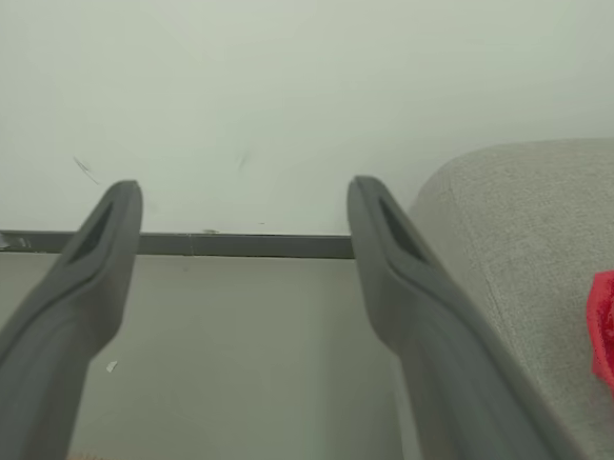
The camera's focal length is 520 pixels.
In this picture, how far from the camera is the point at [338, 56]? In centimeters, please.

65.8 centimeters

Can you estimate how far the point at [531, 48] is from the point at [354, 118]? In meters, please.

0.220 meters

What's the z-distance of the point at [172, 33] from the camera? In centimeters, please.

63.5 centimeters

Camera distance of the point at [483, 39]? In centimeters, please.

64.5 centimeters

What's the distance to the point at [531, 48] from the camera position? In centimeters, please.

65.3 centimeters

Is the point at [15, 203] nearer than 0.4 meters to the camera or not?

no

